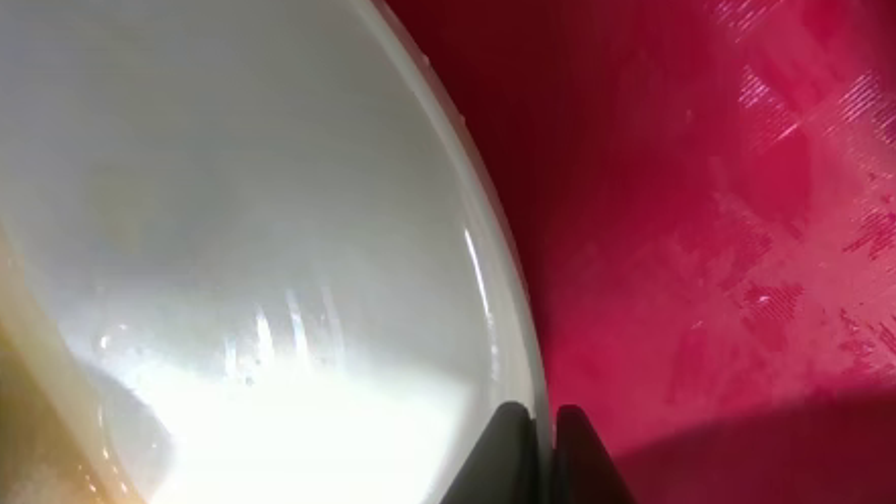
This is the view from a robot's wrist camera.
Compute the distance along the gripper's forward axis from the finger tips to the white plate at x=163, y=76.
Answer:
about 29 mm
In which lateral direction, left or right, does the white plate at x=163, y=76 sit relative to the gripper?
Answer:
left
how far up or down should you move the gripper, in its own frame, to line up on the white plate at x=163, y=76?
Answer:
45 mm up
